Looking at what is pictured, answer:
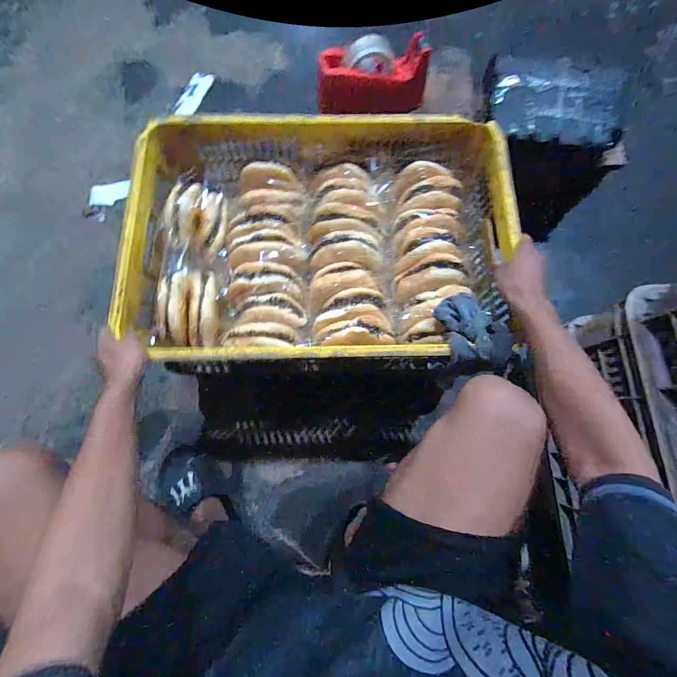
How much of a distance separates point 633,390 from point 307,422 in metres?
0.580

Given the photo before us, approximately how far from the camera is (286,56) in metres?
1.012

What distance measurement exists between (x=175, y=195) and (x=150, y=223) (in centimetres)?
7.6

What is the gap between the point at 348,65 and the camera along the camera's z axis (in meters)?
0.621

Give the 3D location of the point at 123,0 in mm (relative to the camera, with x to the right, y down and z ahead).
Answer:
(-677, -1063, 1072)

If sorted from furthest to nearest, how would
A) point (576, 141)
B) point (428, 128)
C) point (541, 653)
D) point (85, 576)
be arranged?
point (576, 141), point (428, 128), point (85, 576), point (541, 653)

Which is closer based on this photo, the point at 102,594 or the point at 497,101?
the point at 102,594

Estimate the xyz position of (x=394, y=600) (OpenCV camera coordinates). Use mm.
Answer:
(53, 251, 326)

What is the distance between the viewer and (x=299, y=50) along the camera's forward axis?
1004 mm

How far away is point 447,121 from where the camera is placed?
2.063 feet

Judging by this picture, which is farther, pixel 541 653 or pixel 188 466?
pixel 188 466

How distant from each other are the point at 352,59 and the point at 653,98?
557 mm

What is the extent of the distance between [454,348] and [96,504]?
451 mm

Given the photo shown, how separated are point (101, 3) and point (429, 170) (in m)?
1.262

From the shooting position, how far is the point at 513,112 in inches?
28.46

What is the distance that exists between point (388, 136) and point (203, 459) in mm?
723

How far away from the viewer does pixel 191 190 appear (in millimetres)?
633

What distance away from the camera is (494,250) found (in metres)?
0.602

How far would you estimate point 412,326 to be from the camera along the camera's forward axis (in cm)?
58.5

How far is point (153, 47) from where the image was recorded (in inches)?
42.46

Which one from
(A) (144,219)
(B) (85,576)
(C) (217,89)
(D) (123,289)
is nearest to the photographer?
(B) (85,576)

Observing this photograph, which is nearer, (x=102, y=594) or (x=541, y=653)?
(x=541, y=653)

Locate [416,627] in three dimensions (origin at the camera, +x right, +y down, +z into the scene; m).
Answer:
(0.069, 0.256, 0.301)
